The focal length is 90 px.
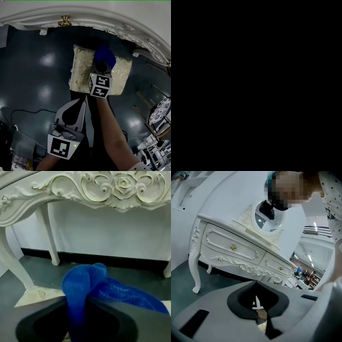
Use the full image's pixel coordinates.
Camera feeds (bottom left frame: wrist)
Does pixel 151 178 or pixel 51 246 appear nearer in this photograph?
pixel 151 178

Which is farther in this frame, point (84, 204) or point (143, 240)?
point (143, 240)

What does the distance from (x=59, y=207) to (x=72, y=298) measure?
632mm

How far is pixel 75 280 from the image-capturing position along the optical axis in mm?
102

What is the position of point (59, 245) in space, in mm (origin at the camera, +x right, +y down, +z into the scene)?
(-227, -94, 771)

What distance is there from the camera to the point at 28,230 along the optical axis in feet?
2.52

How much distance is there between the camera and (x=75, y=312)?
0.317 ft

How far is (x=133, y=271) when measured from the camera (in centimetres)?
69.5

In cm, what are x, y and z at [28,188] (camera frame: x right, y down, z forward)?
(-10.9, -13.1, 13.2)

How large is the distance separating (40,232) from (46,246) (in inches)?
5.70

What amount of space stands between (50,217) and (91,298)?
0.69m

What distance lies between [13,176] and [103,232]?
55.9 centimetres

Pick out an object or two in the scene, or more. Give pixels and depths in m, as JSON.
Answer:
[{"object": "blue cloth", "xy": [89, 287], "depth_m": 0.103}]

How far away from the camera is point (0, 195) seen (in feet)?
0.46

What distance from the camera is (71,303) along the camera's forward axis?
9.7 centimetres

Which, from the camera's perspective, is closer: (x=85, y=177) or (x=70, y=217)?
(x=85, y=177)

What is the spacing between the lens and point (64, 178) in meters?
0.12

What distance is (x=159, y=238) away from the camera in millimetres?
524
